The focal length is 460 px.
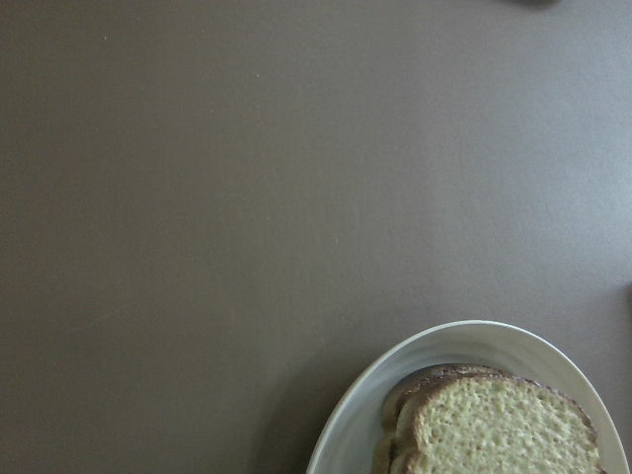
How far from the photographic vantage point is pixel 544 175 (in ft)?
1.109

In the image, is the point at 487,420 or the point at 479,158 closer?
the point at 487,420

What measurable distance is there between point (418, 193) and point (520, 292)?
10.0 cm

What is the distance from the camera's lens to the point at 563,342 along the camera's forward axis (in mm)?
315

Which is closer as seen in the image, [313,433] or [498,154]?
[313,433]

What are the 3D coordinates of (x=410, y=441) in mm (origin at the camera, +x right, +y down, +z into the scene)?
(43, 93, 211)

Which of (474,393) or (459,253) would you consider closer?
(474,393)

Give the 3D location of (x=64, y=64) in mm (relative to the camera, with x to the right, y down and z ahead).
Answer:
(-125, -87, 228)

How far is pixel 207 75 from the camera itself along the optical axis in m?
0.255

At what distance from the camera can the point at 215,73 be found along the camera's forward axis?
0.842 feet

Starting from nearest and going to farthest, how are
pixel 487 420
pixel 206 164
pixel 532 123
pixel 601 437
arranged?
1. pixel 487 420
2. pixel 206 164
3. pixel 601 437
4. pixel 532 123

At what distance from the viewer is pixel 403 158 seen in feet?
0.964

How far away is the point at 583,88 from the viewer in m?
0.373

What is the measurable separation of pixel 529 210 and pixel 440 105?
0.099 metres

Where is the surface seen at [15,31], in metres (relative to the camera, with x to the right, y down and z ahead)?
(-0.147, -0.102, 0.222)

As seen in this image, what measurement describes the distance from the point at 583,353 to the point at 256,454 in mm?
236

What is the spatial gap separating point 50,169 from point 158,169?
4.9cm

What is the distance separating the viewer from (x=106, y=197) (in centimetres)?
22.4

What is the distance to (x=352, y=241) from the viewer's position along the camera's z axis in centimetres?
27.0

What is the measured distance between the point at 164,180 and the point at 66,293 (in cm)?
7.1

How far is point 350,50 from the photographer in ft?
0.962

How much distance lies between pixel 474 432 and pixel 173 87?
23.2 centimetres

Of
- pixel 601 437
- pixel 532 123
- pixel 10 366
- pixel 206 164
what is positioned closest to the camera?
pixel 10 366
